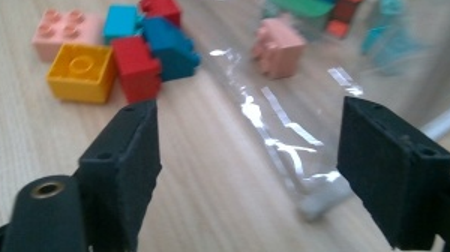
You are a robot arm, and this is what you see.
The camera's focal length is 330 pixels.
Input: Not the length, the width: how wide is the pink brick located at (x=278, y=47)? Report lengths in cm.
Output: 3 cm.
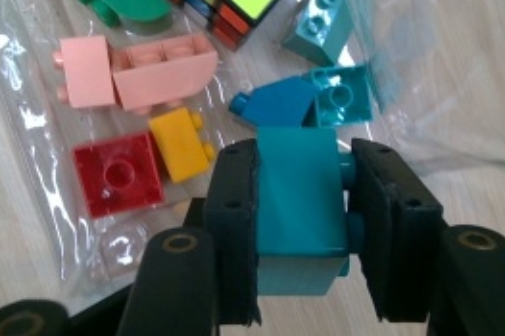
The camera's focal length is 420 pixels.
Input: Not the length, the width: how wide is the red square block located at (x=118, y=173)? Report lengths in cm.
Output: 4 cm.
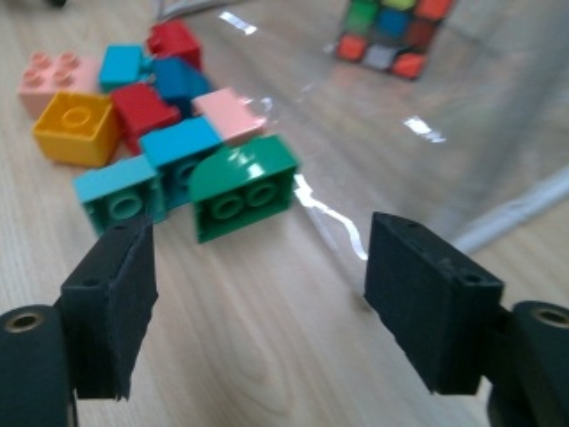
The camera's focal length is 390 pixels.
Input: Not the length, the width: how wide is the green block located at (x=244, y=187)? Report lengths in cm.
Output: 5 cm.
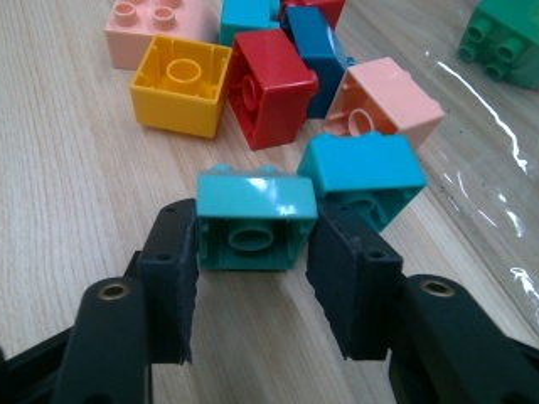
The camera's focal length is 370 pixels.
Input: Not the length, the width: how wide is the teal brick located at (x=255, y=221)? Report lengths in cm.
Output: 3 cm.
